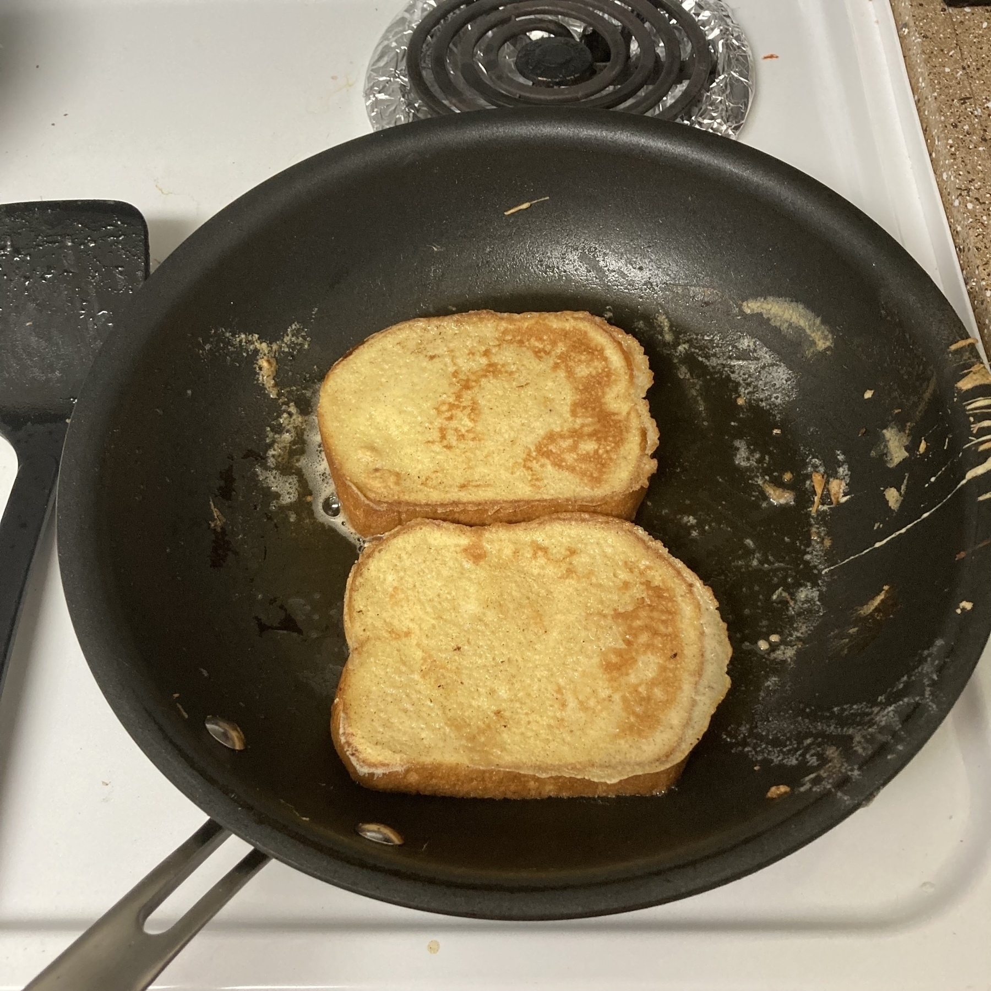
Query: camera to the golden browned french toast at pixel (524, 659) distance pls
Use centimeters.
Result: Roughly 42.5 cm.
